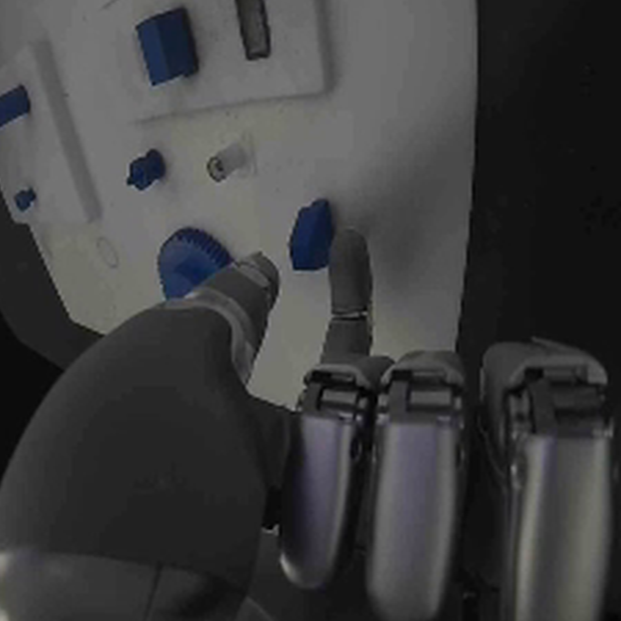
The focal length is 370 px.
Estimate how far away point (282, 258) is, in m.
0.182
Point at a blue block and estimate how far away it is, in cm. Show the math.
Pixel: (164, 40)
Endpoints: (160, 16), (175, 77)
Apparent size = √((175 - 160)² + (77 - 16)²) = 63 px
Actual size ≈ 2.1 cm
Depth = focal length × actual size / apparent size = 370 × 2.1 / 63 = 12.3 cm
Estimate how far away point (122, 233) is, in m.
0.246
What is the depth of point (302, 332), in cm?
20.3
